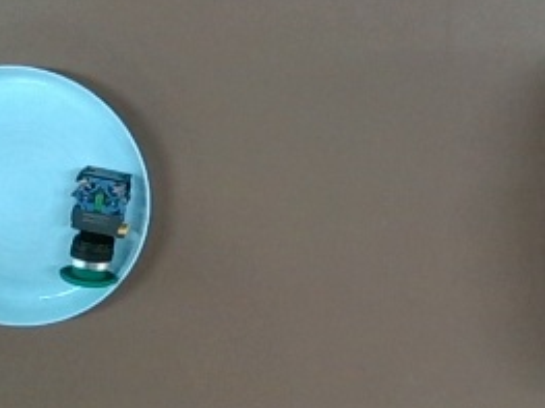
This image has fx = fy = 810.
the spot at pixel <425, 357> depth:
60.4 centimetres.
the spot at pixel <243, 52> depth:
54.9 centimetres.
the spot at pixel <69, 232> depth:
58.0 centimetres.
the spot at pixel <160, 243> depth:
58.4 centimetres.
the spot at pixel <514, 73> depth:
55.1 centimetres.
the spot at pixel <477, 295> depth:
59.2 centimetres.
